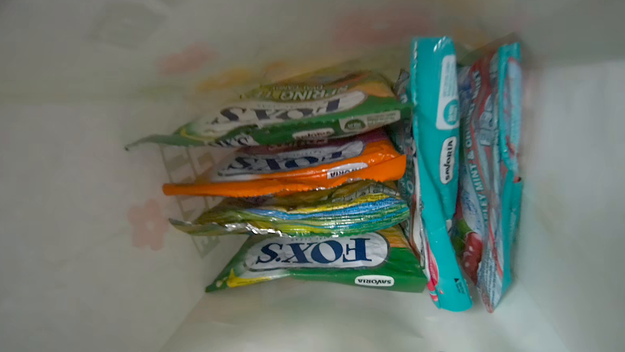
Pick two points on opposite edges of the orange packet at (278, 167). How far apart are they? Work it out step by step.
Actual size: about 12.4 cm
Edges: (198, 177), (398, 153)
Apparent size = sqrt((398 - 198)^2 + (177 - 153)^2) = 201 px
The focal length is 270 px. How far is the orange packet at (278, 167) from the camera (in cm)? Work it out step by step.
Depth = focal length * actual size / apparent size = 270 * 12.4 / 201 = 16.7 cm
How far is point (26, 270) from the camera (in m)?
0.099
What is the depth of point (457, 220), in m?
0.179
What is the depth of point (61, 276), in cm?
10.9
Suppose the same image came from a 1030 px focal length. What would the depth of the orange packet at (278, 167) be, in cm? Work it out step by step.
Depth = focal length * actual size / apparent size = 1030 * 12.4 / 201 = 63.5 cm
